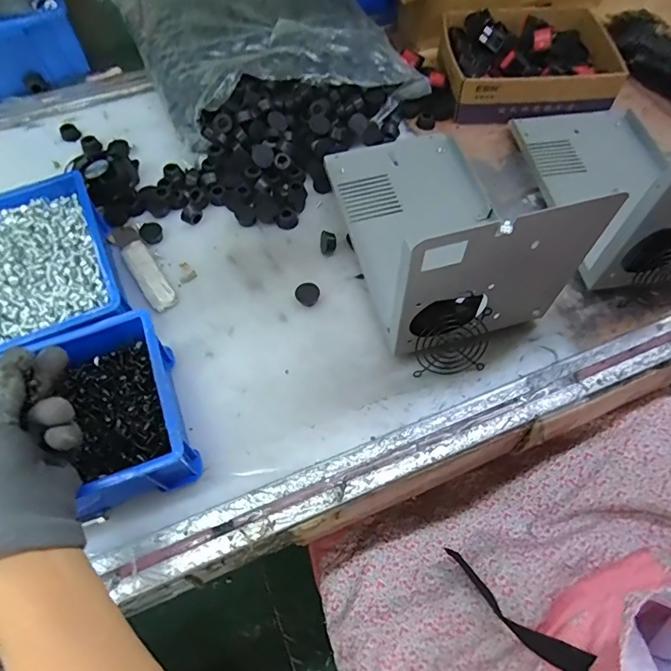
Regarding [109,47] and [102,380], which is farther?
[109,47]

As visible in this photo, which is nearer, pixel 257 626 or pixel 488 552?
pixel 488 552

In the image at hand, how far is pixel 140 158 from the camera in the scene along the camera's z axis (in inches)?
23.47

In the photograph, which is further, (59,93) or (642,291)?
(59,93)

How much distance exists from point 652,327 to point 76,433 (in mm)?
516

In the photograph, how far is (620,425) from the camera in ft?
1.582

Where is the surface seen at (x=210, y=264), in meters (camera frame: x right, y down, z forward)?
(-0.134, -0.075, 0.513)

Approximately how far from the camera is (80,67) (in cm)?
68.2

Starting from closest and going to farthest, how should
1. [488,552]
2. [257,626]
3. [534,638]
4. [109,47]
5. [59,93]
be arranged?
[534,638]
[488,552]
[59,93]
[109,47]
[257,626]

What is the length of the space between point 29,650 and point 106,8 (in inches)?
35.24

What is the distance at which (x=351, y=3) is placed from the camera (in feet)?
2.074

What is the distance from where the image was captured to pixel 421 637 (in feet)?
1.344

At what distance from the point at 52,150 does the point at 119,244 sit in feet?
0.617

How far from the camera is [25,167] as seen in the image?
1.960 feet

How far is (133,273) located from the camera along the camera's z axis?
0.505 m

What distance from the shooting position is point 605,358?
0.437 m

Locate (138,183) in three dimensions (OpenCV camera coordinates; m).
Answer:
(-0.231, -0.176, 0.569)

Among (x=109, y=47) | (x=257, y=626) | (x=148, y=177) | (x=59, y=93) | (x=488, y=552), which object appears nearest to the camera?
(x=488, y=552)

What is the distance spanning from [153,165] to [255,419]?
35.7 centimetres

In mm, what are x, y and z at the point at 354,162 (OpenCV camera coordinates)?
(23, -198, 550)

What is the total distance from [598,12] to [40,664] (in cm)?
95.7

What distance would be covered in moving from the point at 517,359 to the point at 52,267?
0.452m

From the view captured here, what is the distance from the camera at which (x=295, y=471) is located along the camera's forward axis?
392 mm
